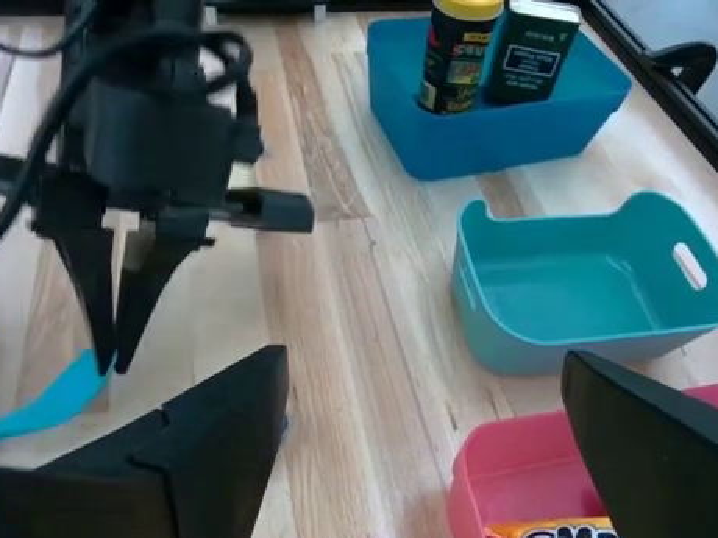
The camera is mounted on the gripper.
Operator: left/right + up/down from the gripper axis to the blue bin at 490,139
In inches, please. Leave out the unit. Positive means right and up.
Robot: (2.7, 0.9)
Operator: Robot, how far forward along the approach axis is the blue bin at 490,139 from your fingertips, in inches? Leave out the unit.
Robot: 11.6
